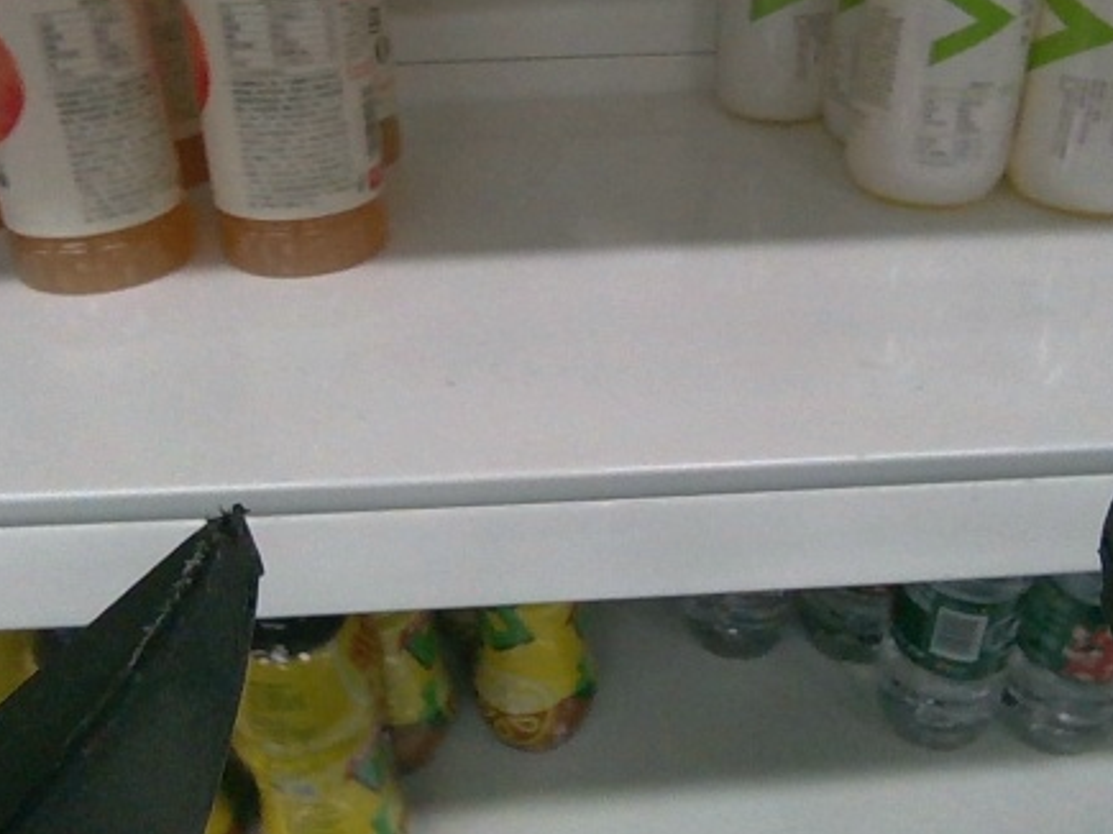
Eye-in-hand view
Hey, could you tell me where the green arrow sits relative to the gripper camera? Give me x, y, z in inches, with the axes defined as x right, y down, z forward. (7.3, -4.4, 14.8)
What is the position of the green label expressed in the camera frame? Axes: x right, y down, z forward. Answer in inches. (7.1, 5.9, 19.5)
